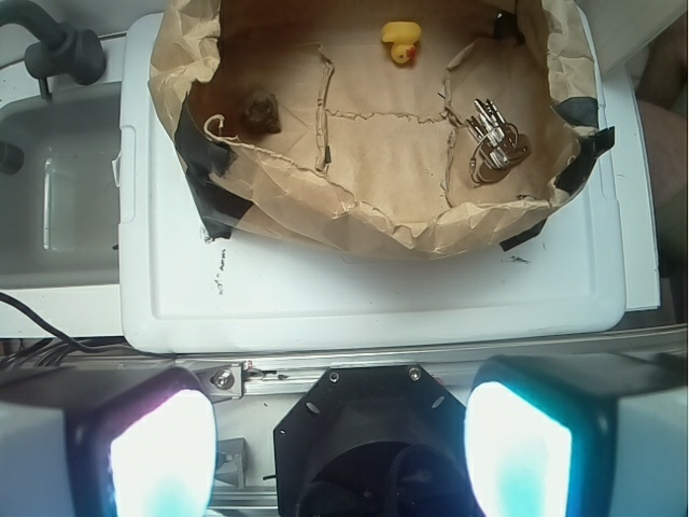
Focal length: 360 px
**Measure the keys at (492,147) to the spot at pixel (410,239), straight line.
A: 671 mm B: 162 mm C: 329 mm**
B

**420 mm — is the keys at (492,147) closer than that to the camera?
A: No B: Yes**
B

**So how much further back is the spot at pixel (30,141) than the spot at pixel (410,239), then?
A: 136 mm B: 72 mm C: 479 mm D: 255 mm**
A

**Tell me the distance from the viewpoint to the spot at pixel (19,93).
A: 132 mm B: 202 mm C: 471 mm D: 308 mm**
D

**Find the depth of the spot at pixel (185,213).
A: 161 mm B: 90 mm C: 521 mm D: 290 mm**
D

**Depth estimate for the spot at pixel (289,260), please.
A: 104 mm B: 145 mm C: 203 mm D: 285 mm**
D

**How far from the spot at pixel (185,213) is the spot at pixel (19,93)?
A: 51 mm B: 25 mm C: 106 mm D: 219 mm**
D

